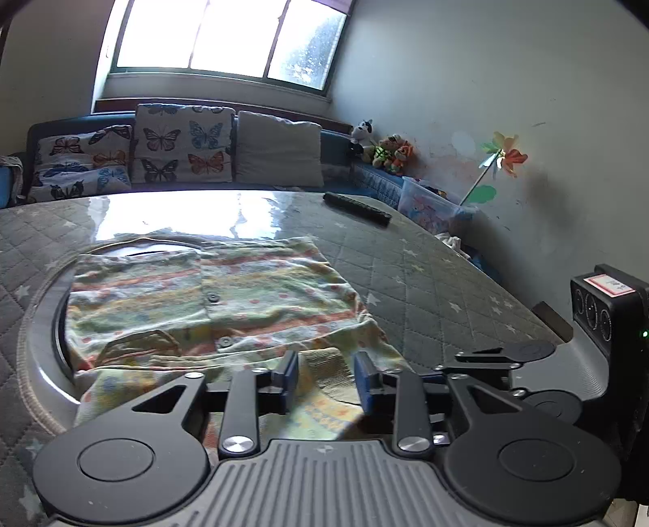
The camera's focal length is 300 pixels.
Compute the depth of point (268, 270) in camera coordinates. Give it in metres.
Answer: 0.378
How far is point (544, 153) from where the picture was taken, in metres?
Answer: 1.216
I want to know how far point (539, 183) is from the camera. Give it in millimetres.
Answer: 1285
